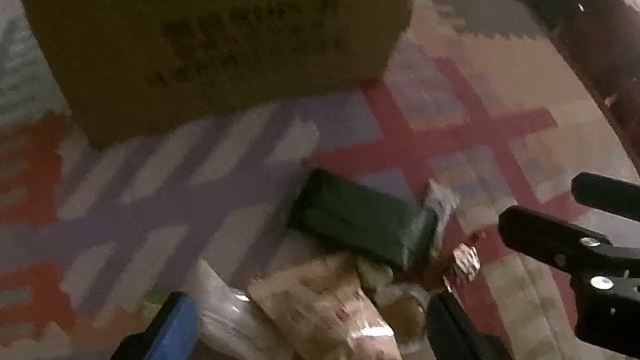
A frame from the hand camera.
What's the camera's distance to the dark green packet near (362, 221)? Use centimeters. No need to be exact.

22 centimeters

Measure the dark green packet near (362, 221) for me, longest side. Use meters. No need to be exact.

0.09 meters

